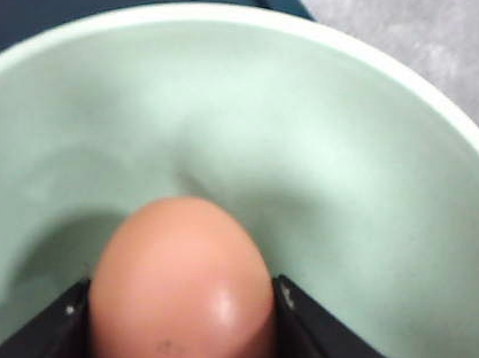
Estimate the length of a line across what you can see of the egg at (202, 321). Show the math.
Actual size ≈ 3.8 cm
Edge pixels: (90, 321), (273, 321)
Size in pixels = 273 - 90 = 183 px
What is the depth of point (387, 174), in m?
0.119
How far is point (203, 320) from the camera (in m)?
0.097
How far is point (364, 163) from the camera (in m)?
0.121
